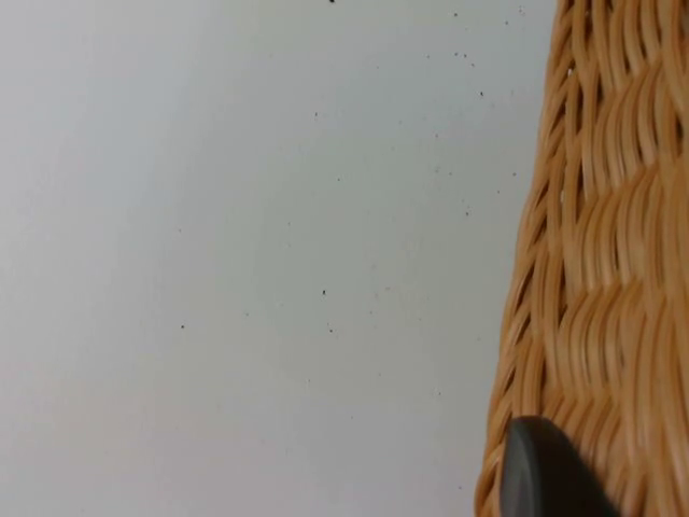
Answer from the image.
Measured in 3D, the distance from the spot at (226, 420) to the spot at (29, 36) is 0.156 metres.
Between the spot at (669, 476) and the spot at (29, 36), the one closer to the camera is the spot at (669, 476).
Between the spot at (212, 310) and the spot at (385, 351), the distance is 0.069 metres.
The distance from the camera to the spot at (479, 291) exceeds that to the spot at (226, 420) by 0.042 metres.
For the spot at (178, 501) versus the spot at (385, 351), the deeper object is the spot at (385, 351).
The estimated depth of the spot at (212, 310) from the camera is 0.241 metres.
